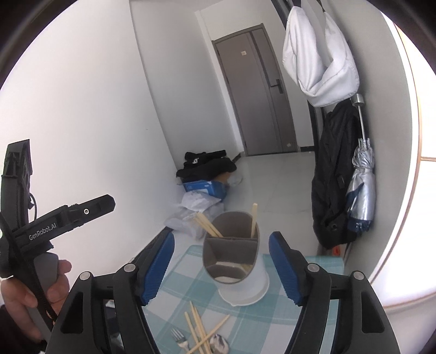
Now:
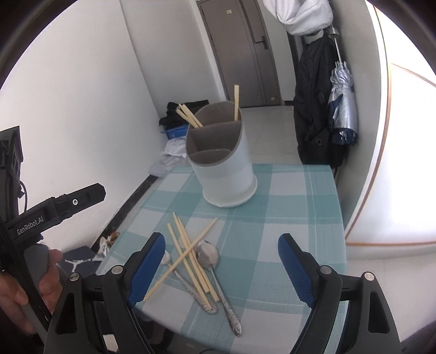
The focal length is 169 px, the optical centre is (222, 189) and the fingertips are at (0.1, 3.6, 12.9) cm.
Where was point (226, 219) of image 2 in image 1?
[237, 315]
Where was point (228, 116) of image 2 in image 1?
[245, 230]
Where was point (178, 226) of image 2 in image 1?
[195, 316]
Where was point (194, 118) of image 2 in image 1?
[211, 225]
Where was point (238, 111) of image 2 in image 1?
[254, 228]
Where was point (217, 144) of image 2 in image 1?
[233, 258]
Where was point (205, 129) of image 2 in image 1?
[222, 241]
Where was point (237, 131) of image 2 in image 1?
[253, 252]
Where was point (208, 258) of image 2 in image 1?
[220, 350]
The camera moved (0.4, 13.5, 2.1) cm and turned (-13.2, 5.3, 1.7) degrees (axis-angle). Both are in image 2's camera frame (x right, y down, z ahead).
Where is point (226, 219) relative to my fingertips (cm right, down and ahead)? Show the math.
In image 1: (237, 315)
Lens distortion: too large to triangulate
Depth ~ 30.4 cm
Right of the camera = (x - centre x) * depth / focal length = (226 - 222) * 30.4 / 169 = 0.7 cm
Down from the camera = (y - centre y) * depth / focal length = (219 - 189) * 30.4 / 169 = 5.4 cm
From the fingertips = (right, down, depth) - fingertips = (0.7, 5.4, 30.4) - (0.1, 3.6, 12.9) = (0.6, 1.8, 17.5) cm
Would the fingertips close on that exact spot? no
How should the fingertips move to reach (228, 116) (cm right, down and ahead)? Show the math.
In image 1: (245, 230)
Lens distortion: too large to triangulate
Depth ~ 29.1 cm
Right of the camera ~ 1.0 cm
Down from the camera ~ -13.6 cm
From the fingertips = (right, down, depth) - fingertips = (1.0, -13.6, 29.1) - (0.1, 3.6, 12.9) = (0.9, -17.2, 16.2) cm
Would the fingertips close on that exact spot? no
